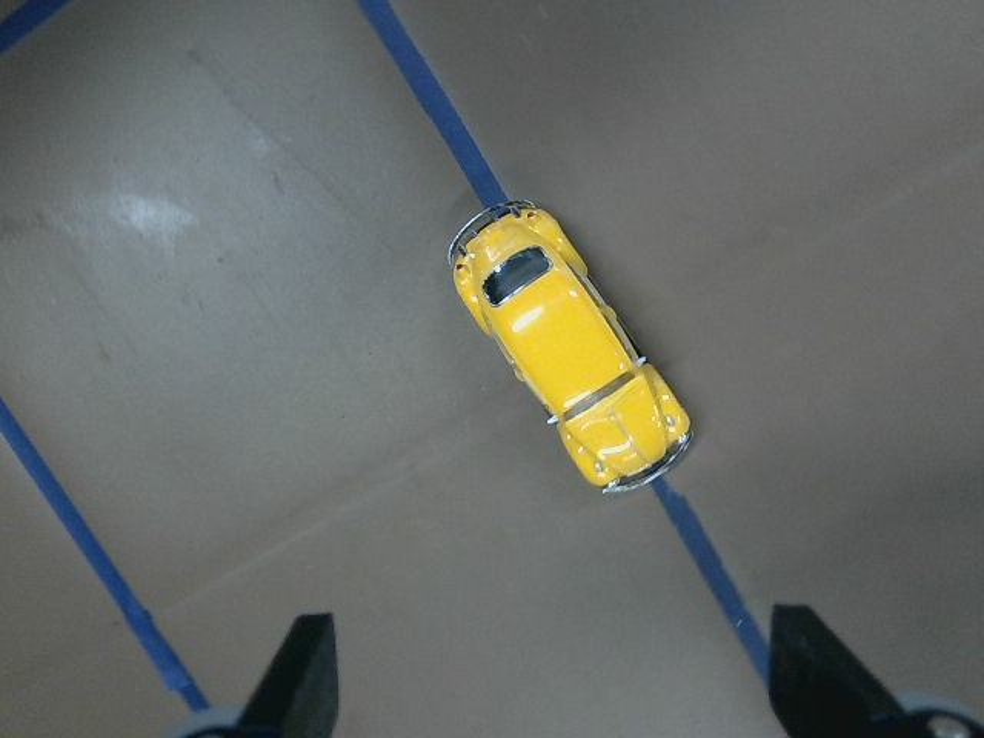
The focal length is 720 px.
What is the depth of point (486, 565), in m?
0.318
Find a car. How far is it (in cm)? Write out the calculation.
Pixel: (525, 285)
Opposite edges: (519, 378), (614, 314)
Size in the image = √((614 - 519)² + (378 - 314)²) = 115 px
Actual size ≈ 4.4 cm
Depth = focal length · actual size / size in the image = 720 · 4.4 / 115 = 27.5 cm
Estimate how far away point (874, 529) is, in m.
0.303
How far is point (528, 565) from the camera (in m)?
0.316
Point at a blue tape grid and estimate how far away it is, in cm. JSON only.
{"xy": [455, 126], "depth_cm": 29.0}
